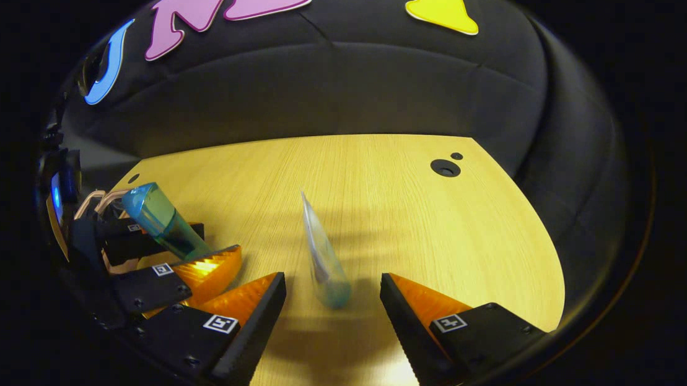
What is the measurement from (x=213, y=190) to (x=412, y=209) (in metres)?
0.324

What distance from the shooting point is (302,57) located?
0.248m

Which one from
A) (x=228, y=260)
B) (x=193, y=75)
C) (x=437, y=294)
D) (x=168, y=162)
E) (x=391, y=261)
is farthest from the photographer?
(x=168, y=162)

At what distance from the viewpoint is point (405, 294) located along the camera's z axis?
0.350ft

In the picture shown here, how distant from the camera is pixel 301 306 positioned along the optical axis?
157 millimetres

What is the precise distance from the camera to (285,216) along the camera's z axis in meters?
0.246

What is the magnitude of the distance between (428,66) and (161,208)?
0.439 meters

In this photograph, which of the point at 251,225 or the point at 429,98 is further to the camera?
the point at 429,98

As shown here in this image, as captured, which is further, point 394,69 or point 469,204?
point 394,69

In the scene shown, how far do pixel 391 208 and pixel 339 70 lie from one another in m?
0.267

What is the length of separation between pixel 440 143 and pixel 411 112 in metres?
0.093

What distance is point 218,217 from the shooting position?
0.249 meters

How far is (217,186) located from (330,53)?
0.328 meters

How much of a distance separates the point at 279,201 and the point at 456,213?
0.802ft

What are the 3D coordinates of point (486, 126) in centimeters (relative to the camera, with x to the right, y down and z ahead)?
(34.7, -17.8, 35.3)

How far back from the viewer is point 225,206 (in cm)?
26.5

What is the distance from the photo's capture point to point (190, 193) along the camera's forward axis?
0.292m

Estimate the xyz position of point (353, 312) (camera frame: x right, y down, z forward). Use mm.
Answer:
(11, 126, 151)

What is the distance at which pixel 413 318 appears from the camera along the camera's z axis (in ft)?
0.259

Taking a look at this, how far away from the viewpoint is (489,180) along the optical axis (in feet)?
0.904

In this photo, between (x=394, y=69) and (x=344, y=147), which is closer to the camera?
(x=394, y=69)

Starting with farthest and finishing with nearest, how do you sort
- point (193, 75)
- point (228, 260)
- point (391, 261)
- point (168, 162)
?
point (168, 162)
point (193, 75)
point (391, 261)
point (228, 260)

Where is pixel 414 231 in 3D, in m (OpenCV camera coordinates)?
(0.084, 0.051, 0.218)
